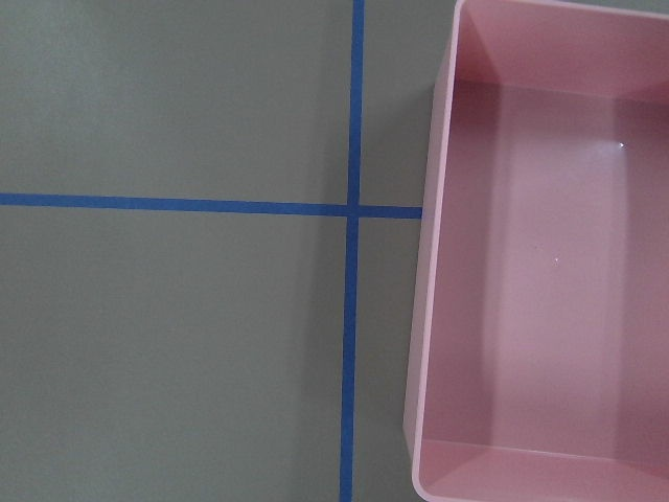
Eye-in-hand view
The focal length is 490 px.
**please estimate depth for the spot at [564, 391]
[a] 18.9 cm
[b] 38.8 cm**
b

**Is the spot at [622, 300] more than 70 cm from where the picture was taken?
[a] No
[b] Yes**
a

**What's the distance from my viewpoint to the spot at [229, 122]?
[a] 41.2 cm
[b] 87.0 cm**
a

**Depth reading at the spot at [314, 147]?
[a] 41.0 cm
[b] 82.0 cm
[c] 163.9 cm**
a

**distance from camera to the spot at [290, 438]?
[a] 17.9 cm
[b] 38.5 cm
[c] 26.2 cm**
b

**Give the depth of the spot at [165, 24] relative to the camera.
[a] 42.1 cm
[b] 23.0 cm**
a

